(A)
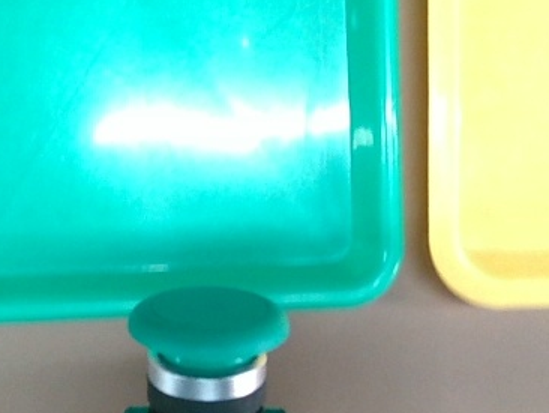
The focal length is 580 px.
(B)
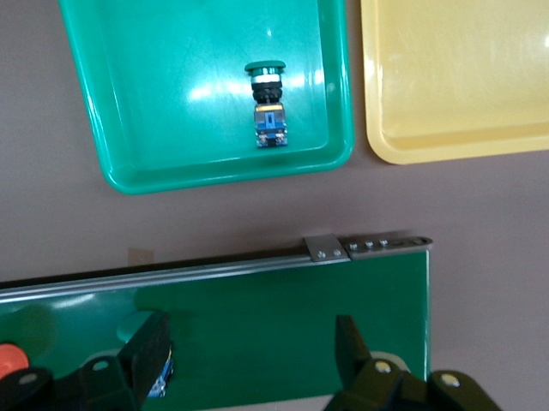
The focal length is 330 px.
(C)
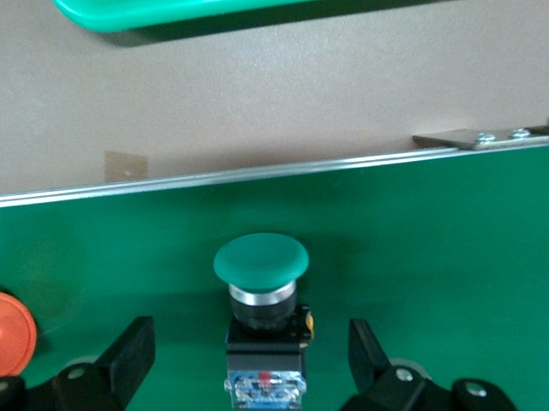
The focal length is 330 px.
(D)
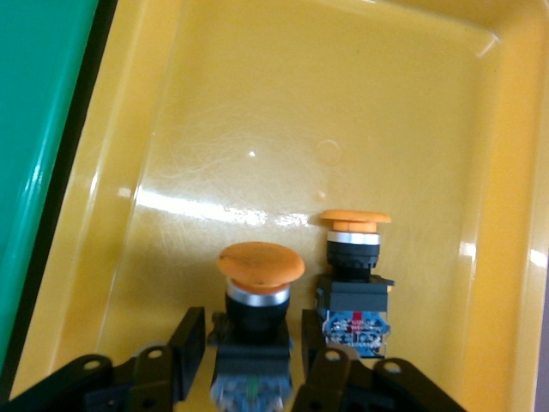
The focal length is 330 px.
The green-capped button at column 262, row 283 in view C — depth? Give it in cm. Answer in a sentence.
The camera is 13.4 centimetres from the green-capped button at column 262, row 283 in view C.
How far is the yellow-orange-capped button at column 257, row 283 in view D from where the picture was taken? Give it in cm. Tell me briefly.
Depth: 13.7 centimetres.
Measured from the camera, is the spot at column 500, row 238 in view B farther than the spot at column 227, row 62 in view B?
Yep
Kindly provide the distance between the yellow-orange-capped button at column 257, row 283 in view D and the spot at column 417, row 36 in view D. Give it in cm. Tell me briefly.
Approximately 20.1 centimetres.
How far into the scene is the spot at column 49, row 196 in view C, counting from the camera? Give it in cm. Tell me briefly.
15.6 centimetres.
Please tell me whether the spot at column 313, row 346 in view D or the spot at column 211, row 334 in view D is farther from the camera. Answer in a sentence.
I think the spot at column 211, row 334 in view D.
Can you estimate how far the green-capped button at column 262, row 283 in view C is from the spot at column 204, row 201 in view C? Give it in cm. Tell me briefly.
I get 4.5 centimetres.
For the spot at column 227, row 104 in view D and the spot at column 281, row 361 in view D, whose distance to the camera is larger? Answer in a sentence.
The farther one is the spot at column 227, row 104 in view D.
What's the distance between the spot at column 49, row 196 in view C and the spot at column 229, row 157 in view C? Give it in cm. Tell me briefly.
They're about 10.1 centimetres apart.
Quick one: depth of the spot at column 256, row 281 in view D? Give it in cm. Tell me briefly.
Depth: 13.8 centimetres.
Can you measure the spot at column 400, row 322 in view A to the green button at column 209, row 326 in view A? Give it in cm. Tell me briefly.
I get 20.2 centimetres.
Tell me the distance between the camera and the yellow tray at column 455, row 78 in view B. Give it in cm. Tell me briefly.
33.3 centimetres or so.
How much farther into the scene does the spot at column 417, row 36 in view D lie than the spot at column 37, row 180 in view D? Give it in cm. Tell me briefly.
It's 5.8 centimetres farther away.
